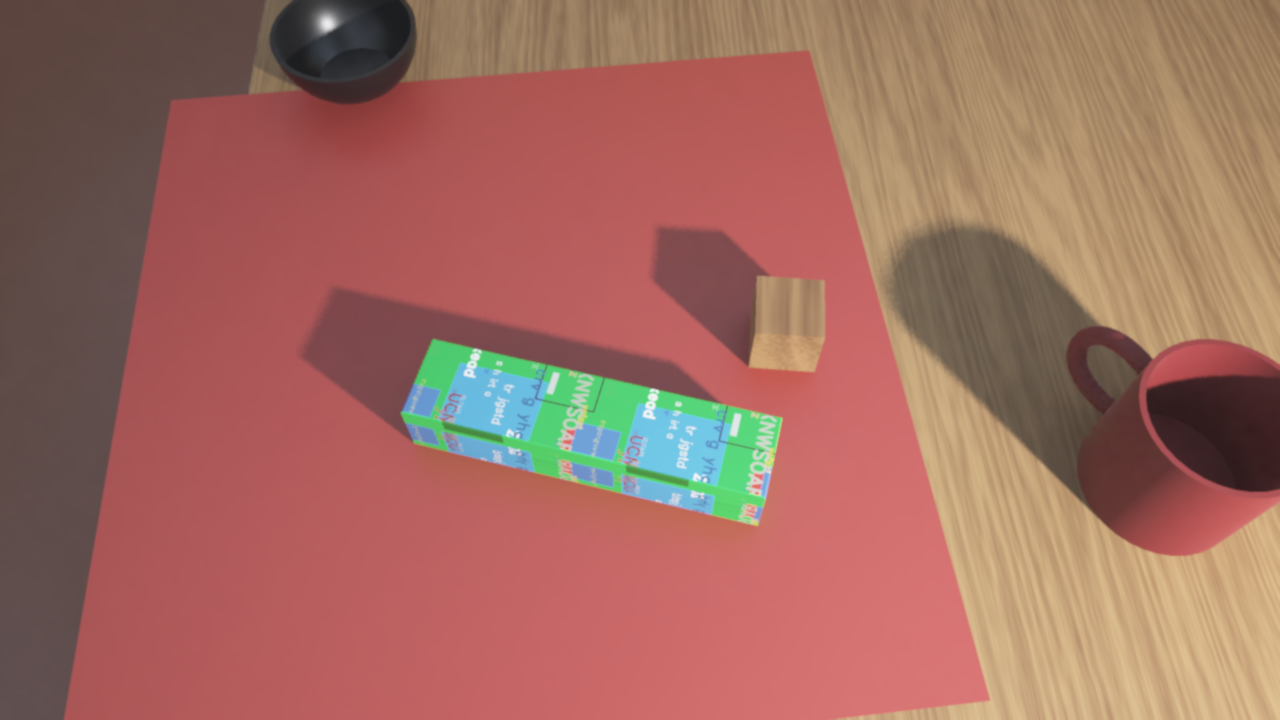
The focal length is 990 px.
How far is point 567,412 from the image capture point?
49.4 centimetres

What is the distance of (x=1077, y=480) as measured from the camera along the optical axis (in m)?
0.516

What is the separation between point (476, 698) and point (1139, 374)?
349mm

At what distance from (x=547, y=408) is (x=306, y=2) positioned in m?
0.342

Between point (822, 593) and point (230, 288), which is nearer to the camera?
point (822, 593)

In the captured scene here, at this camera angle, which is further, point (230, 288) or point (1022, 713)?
point (230, 288)

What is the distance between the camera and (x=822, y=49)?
67.5 cm

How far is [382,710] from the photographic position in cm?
45.7

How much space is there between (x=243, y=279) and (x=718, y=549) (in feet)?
1.039

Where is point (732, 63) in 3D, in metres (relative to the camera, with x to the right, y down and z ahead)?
(0.062, -0.200, 0.668)

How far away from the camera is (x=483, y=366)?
1.663 feet

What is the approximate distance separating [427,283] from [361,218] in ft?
0.216

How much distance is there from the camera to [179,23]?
70.84 inches

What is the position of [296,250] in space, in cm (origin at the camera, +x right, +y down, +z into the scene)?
(-20.4, -6.5, 58.9)

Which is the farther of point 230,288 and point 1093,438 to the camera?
point 230,288

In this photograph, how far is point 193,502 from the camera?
1.669 ft

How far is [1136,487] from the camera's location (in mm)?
468

